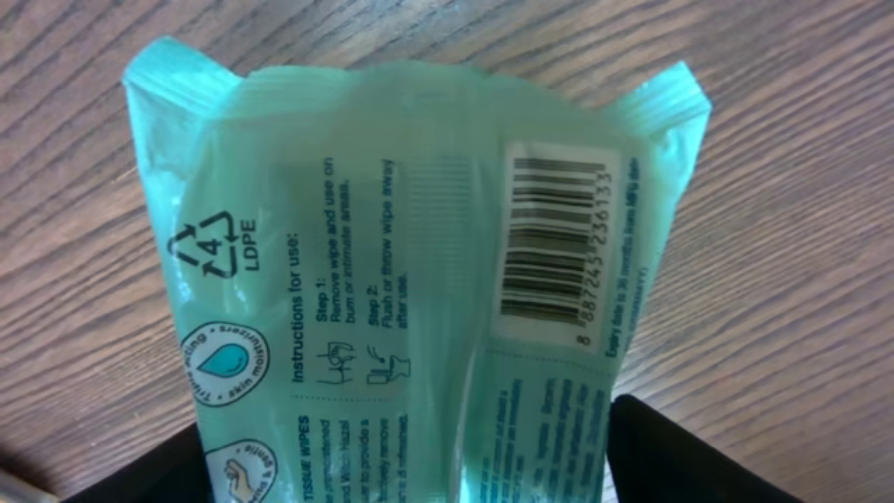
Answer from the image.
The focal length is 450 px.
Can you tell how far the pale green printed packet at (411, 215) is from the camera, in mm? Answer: 61 mm
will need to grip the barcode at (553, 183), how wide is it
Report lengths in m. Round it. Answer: 0.01 m
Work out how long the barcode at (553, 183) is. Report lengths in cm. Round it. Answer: 2 cm
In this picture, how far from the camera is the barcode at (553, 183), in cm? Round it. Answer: 6 cm
